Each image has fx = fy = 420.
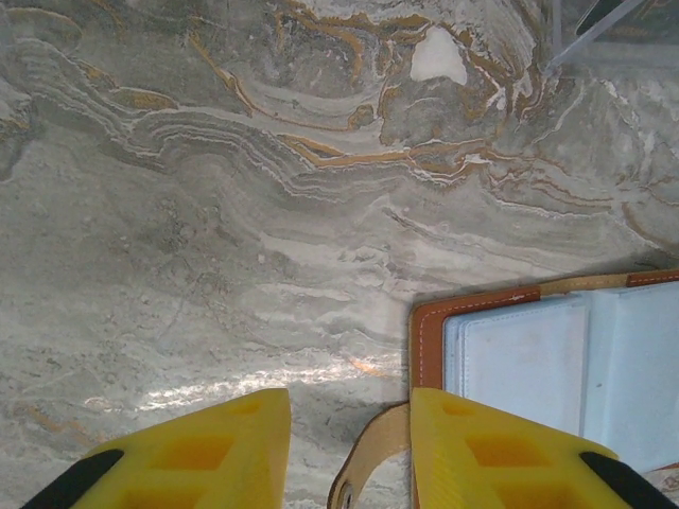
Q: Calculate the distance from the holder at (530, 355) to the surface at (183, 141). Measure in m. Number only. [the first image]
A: 0.148
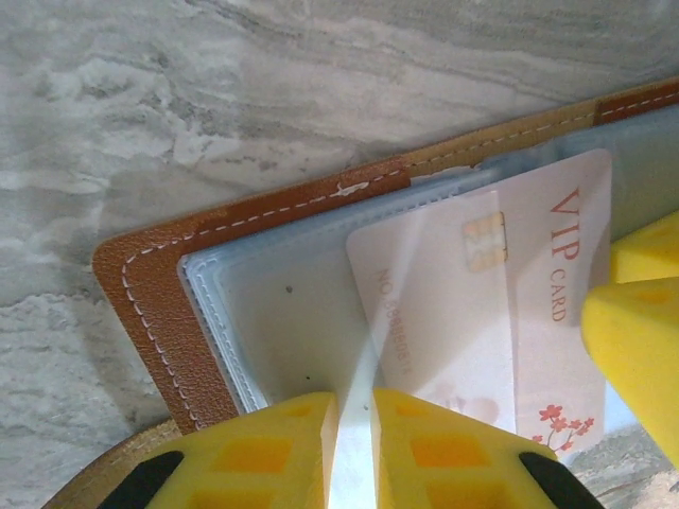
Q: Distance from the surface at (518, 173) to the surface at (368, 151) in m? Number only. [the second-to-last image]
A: 0.061
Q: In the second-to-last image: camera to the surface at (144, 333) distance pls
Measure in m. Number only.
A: 0.130
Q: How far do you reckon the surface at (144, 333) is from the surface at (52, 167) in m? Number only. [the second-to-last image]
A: 0.055
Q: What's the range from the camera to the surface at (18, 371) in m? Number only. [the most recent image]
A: 0.076
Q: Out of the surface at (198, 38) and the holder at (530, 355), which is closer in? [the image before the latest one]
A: surface at (198, 38)
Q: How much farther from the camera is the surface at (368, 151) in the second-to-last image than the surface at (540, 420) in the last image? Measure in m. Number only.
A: 0.033
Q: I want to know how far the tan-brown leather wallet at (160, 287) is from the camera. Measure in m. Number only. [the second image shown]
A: 0.075
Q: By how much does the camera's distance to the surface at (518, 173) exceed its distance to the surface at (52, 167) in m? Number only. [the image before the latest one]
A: 0.044
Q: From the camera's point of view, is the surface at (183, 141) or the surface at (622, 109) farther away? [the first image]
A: surface at (622, 109)
